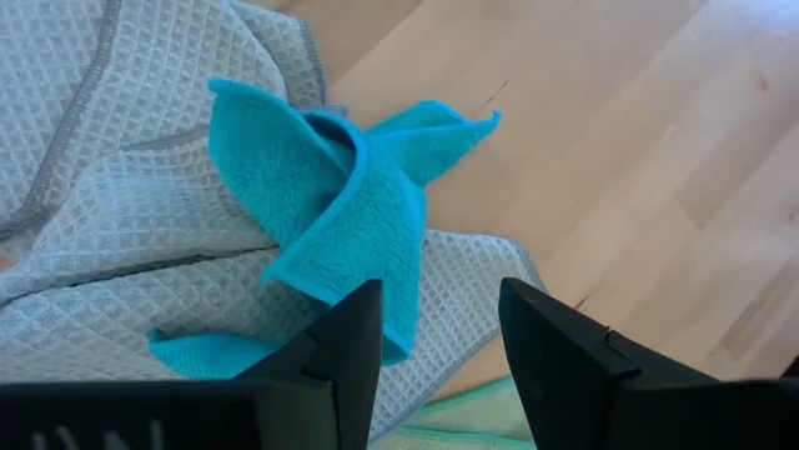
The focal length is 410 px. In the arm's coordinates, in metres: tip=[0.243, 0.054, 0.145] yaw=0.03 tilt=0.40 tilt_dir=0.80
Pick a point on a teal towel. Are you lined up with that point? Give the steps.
Teal towel: at (338, 206)
Spot straight below the gripper: (376, 258)
Offset right in the picture ≈ -0.020 m
Offset up in the picture ≈ 0.024 m
Picture right, in the arm's axes = (cos(yaw), sin(yaw)) = (cos(0.03), sin(0.03)) = (1.000, 0.030)
Picture up, in the arm's axes = (-sin(yaw), cos(yaw)) = (-0.030, 1.000)
Move = offset right * picture right + offset up * picture up = -0.020 * (1.000, 0.030) + 0.024 * (-0.030, 1.000) = (-0.021, 0.023) m
New position = tip + move = (0.243, 0.054) + (-0.021, 0.023) = (0.222, 0.077) m
Length of the move = sqrt((-0.021)^2 + 0.023^2) = 0.031 m
Lined up (within 0.02 m)? 0.031 >= 0.02, so no
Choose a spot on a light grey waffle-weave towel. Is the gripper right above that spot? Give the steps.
Light grey waffle-weave towel: at (114, 201)
Spot straight below the gripper: (376, 258)
Offset right in the picture ≈ -0.116 m
Offset up in the picture ≈ 0.025 m
Picture right, in the arm's axes = (cos(yaw), sin(yaw)) = (cos(0.03), sin(0.03)) = (1.000, 0.030)
Picture up, in the arm's axes = (-sin(yaw), cos(yaw)) = (-0.030, 1.000)
Move = offset right * picture right + offset up * picture up = -0.116 * (1.000, 0.030) + 0.025 * (-0.030, 1.000) = (-0.117, 0.022) m
New position = tip + move = (0.243, 0.054) + (-0.117, 0.022) = (0.126, 0.076) m
Length of the move = sqrt((-0.117)^2 + 0.022^2) = 0.119 m
Lined up (within 0.02 m)? 0.119 >= 0.02, so no
